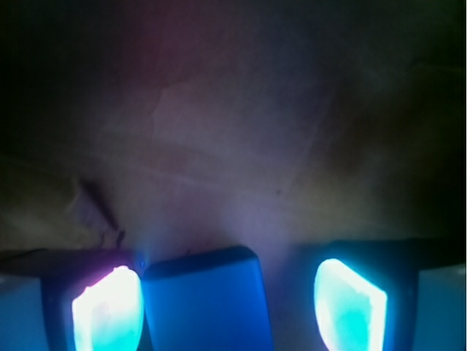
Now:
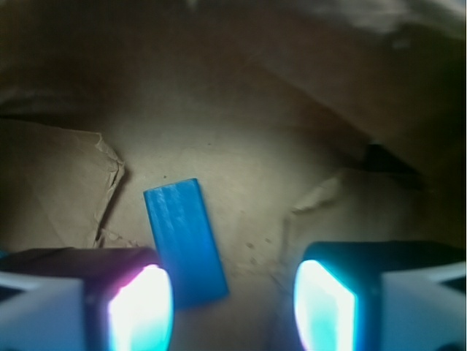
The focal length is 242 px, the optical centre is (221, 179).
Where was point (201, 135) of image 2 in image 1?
[269, 180]
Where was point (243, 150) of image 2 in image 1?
[340, 214]
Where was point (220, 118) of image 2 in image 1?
[309, 150]
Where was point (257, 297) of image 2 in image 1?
out of view
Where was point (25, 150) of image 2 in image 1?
out of view
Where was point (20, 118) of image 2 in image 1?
out of view
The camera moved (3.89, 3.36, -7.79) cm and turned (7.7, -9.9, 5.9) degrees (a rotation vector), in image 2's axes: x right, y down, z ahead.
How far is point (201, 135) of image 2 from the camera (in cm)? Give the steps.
In image 1: (269, 180)
Lens distortion: small
Corrected for the turn = (269, 180) rotated by (-7.7, 9.9, -5.9) degrees = (317, 206)
Parallax in x = 317 − 201 = 116 px
Pixels from centre = 317 − 221 = 96 px
Depth = (focal length × move right − pixels from centre × move ahead) ÷ parallax = (242 × 3.89 − 96 × (-7.79)) ÷ 116 = (941.38 − (-747.84)) ÷ 116 = 1689.22 ÷ 116 = 14.6 cm
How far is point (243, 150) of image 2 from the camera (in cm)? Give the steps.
In image 1: (340, 214)
Lens distortion: small
Corrected for the turn = (340, 214) rotated by (-7.7, 9.9, -5.9) degrees = (407, 237)
Parallax in x = 407 − 243 = 164 px
Pixels from centre = 407 − 221 = 186 px
Depth = (focal length × move right − pixels from centre × move ahead) ÷ parallax = (242 × 3.89 − 186 × (-7.79)) ÷ 164 = (941.38 − (-1448.94)) ÷ 164 = 2390.32 ÷ 164 = 14.6 cm
